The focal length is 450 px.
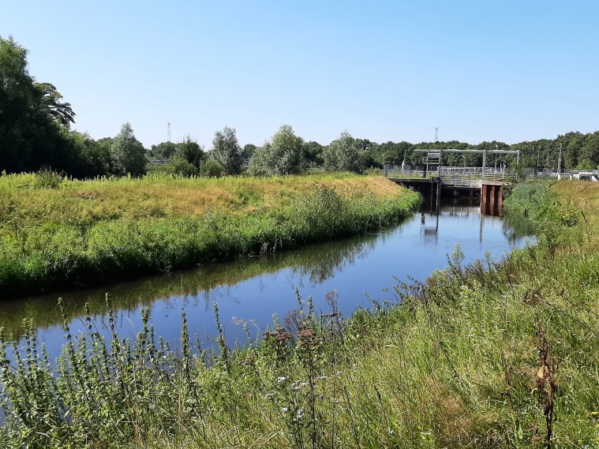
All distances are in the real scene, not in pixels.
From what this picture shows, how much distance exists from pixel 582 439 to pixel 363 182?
3665 centimetres

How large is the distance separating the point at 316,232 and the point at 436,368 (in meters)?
16.3

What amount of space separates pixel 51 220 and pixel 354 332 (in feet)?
40.2

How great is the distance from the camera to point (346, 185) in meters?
35.0

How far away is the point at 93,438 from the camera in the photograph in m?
3.61

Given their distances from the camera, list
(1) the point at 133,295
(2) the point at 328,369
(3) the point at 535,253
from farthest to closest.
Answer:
1. (1) the point at 133,295
2. (3) the point at 535,253
3. (2) the point at 328,369

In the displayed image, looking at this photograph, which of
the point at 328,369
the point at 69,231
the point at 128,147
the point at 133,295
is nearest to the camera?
the point at 328,369

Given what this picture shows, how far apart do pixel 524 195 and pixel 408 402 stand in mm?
36449

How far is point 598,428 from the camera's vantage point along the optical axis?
7.35 feet

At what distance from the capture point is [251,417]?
3.33 meters

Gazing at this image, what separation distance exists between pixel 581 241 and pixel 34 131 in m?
36.8

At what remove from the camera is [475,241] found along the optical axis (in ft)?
68.2

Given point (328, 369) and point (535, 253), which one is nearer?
point (328, 369)

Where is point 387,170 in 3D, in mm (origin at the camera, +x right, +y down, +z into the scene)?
(10605, -6462, 54155)

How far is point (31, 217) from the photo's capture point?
14926mm

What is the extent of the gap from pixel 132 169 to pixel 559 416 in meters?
49.1

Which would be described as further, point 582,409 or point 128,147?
point 128,147

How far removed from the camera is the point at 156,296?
11644 millimetres

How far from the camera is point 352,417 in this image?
9.43 ft

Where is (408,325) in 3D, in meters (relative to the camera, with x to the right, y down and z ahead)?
(1.41, 1.30, 5.77)

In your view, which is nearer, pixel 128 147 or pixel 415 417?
pixel 415 417

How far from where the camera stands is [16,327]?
9360 mm

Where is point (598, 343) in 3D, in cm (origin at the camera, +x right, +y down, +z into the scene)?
(225, 90, 327)
